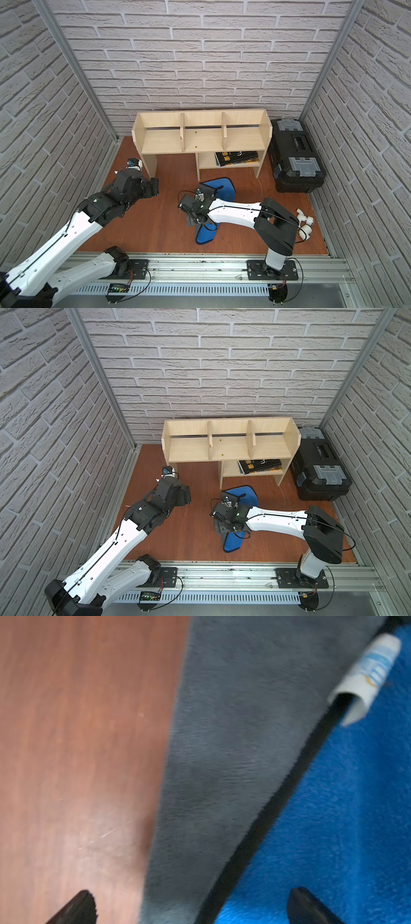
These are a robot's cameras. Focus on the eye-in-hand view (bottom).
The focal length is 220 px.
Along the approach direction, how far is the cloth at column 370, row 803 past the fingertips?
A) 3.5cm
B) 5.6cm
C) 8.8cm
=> A
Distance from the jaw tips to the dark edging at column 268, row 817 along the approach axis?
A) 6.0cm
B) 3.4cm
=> B
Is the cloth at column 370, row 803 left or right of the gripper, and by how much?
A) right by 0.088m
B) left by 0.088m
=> A
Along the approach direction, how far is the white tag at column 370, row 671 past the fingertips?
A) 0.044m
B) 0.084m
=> A
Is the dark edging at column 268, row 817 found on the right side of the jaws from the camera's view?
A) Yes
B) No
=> A
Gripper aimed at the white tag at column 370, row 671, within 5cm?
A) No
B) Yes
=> A
